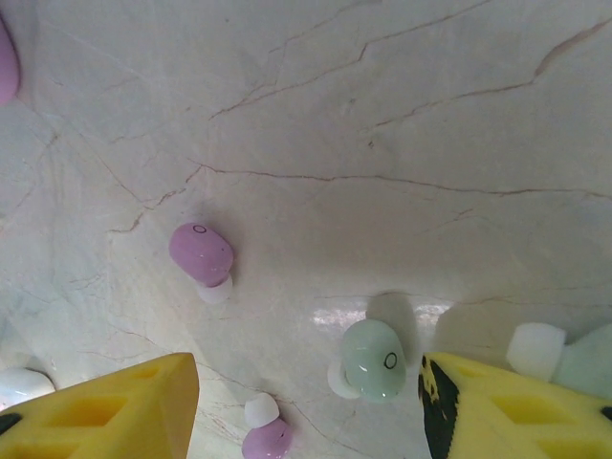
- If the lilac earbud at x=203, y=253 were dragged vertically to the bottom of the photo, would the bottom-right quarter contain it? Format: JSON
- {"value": "no"}
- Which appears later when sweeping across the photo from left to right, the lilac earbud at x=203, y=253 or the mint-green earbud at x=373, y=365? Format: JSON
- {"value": "the mint-green earbud"}
